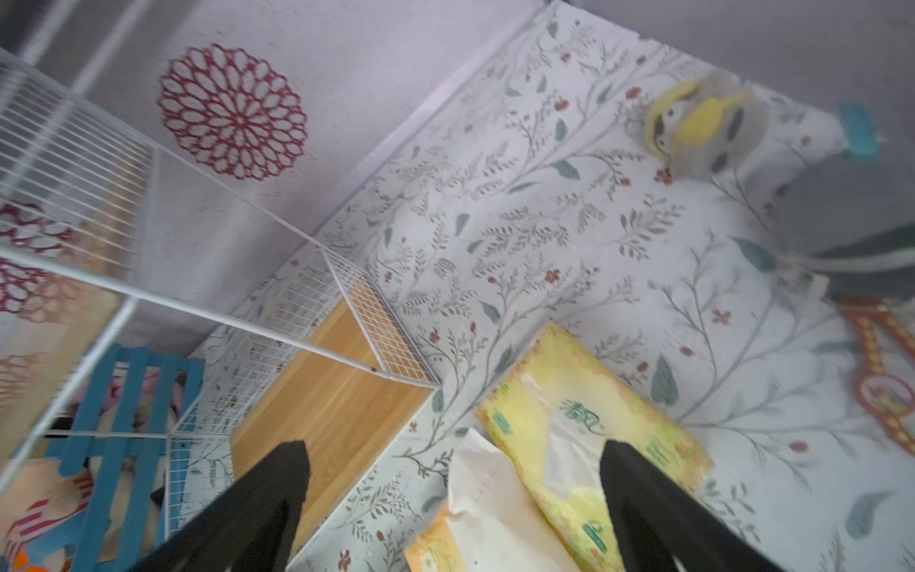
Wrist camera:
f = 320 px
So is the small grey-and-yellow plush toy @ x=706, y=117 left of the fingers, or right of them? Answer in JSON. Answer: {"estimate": "right"}
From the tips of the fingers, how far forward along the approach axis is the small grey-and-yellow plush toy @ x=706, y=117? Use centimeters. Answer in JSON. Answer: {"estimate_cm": 19.3}
